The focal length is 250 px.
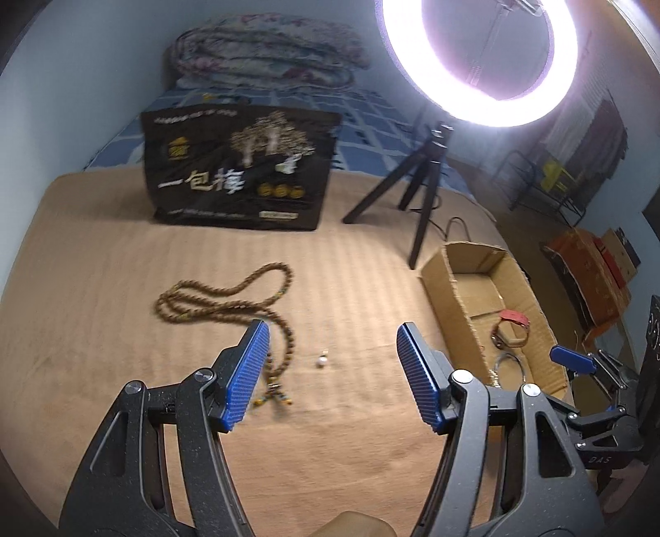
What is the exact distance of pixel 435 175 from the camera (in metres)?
0.295

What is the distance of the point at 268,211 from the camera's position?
0.312 metres

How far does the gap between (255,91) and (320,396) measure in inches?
37.30

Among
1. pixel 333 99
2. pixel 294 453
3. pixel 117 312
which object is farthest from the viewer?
pixel 333 99

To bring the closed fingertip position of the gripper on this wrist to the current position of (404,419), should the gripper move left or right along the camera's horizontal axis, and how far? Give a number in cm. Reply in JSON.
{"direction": "right", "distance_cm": 7.6}

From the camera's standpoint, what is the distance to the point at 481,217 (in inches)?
20.83

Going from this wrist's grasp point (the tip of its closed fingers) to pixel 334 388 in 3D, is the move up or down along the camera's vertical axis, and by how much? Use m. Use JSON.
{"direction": "down", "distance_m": 0.089}

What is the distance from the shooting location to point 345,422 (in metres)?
0.203

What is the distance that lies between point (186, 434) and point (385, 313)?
0.876 ft

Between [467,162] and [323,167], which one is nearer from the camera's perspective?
[323,167]

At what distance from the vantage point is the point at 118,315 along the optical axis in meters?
0.197

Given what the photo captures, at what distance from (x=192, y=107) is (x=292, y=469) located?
365 mm

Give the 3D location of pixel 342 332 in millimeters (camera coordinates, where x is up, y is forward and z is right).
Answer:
(-76, 264, 12)

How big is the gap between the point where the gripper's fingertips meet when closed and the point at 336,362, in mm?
130

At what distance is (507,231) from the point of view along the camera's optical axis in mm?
1261

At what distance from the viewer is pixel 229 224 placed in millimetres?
312

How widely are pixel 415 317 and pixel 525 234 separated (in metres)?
1.595

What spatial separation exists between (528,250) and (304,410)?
159.0 cm

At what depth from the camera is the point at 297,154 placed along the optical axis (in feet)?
0.913

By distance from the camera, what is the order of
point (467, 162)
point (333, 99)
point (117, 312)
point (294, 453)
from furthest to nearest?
point (467, 162) → point (333, 99) → point (117, 312) → point (294, 453)

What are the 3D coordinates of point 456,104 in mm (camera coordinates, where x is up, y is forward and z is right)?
(174, 220, 140)

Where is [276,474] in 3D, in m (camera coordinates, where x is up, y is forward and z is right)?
(-0.183, 0.156, -0.047)

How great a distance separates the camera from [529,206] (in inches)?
64.89

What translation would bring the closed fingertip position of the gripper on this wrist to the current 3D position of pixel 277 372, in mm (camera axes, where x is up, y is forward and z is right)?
(-69, 85, -49)

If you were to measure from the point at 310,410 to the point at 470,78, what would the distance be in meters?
0.382

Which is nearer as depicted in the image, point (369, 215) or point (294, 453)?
point (294, 453)

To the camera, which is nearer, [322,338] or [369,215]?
[322,338]
